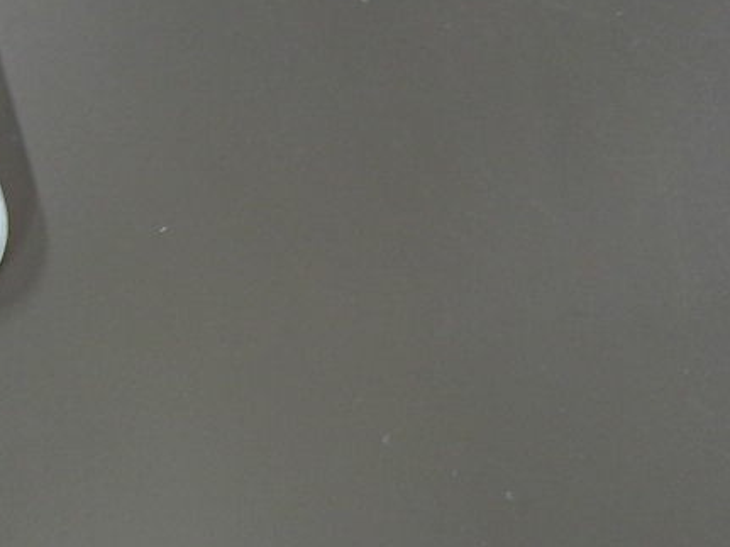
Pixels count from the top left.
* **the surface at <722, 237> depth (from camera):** 10 inches
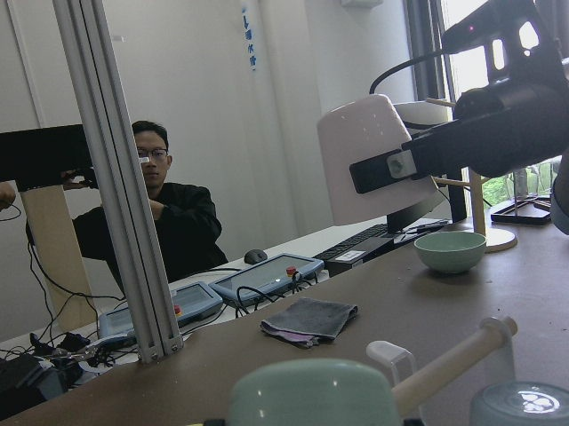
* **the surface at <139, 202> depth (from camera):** 25 inches
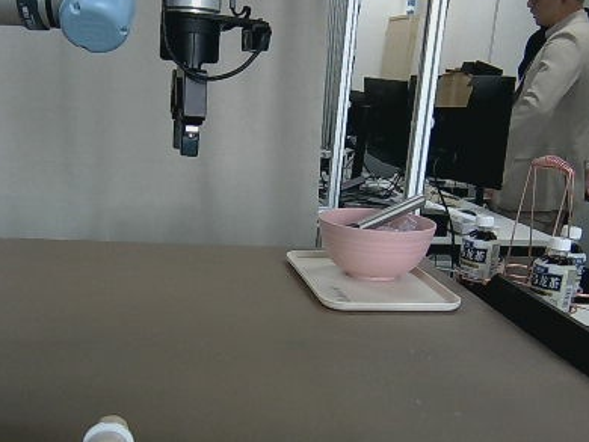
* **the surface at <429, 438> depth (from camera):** 26 inches
